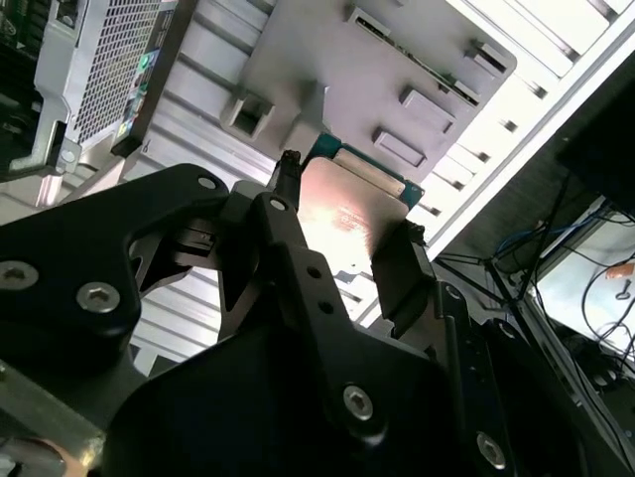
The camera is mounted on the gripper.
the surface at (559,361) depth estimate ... 1.114 meters
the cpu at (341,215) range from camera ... 0.147 meters
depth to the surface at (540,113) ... 0.395 meters
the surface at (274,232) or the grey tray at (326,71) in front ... The surface at (274,232)
